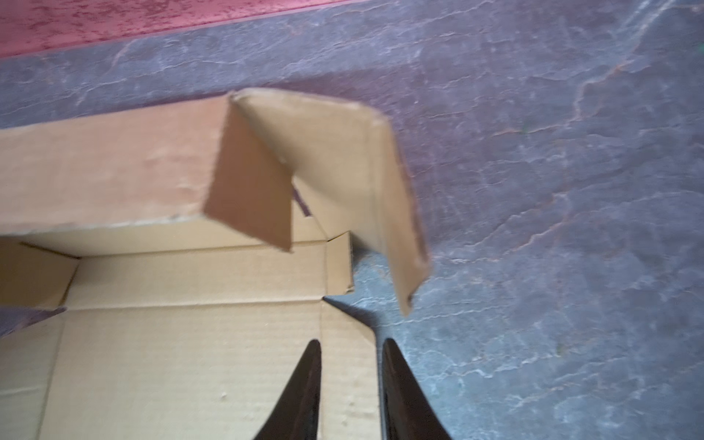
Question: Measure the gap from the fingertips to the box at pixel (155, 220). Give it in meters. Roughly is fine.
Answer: 0.08

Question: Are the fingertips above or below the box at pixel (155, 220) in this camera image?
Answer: below

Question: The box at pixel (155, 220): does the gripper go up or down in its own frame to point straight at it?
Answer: up

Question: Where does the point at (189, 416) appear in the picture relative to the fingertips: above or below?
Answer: below

